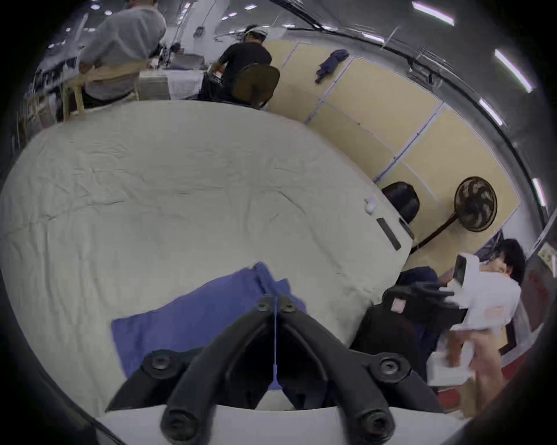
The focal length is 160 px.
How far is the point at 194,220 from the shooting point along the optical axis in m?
0.277

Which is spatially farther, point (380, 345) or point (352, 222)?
point (352, 222)

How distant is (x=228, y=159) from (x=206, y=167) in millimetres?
81

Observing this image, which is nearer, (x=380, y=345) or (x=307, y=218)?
(x=380, y=345)

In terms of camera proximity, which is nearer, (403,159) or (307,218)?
(307,218)

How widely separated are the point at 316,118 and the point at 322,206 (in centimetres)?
149.0

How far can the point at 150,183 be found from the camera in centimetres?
27.4

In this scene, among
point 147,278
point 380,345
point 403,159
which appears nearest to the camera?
point 147,278

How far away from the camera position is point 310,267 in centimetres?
32.6

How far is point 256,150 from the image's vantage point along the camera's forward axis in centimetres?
52.3

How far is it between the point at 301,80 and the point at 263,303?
2.287 metres

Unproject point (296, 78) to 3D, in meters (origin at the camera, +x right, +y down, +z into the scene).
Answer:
(0.216, -1.824, 1.534)

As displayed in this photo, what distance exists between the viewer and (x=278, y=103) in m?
1.837

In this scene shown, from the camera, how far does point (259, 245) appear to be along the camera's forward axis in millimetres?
308

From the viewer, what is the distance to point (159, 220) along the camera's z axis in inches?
9.62

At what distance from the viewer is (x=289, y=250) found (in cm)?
33.0

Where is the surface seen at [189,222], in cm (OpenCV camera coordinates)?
(-16.2, -0.2, 27.0)

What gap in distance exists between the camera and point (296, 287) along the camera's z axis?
0.932ft

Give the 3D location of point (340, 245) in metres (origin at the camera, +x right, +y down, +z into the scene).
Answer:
(0.162, 0.057, 0.411)

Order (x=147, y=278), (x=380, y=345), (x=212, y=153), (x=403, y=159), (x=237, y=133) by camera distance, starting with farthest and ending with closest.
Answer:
(x=403, y=159) → (x=237, y=133) → (x=212, y=153) → (x=380, y=345) → (x=147, y=278)

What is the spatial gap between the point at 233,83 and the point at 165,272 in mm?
1386

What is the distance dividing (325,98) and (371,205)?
1.426 meters

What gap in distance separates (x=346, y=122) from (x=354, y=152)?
1.030 ft
